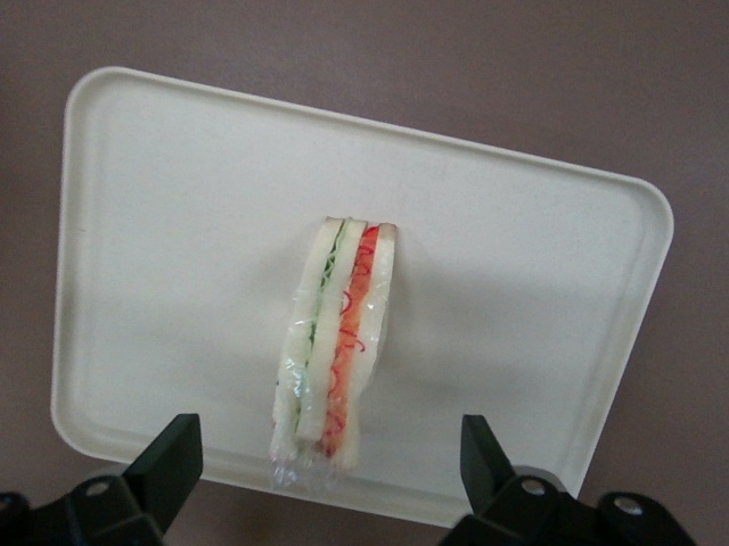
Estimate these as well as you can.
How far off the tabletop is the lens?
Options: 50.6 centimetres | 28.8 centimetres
28.8 centimetres
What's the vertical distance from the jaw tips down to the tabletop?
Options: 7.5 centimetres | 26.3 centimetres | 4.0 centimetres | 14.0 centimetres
14.0 centimetres
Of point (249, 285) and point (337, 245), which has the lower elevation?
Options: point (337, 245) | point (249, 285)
point (249, 285)
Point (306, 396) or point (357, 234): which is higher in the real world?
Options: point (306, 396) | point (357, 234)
point (306, 396)
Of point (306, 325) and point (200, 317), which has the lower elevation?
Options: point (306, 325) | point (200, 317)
point (200, 317)
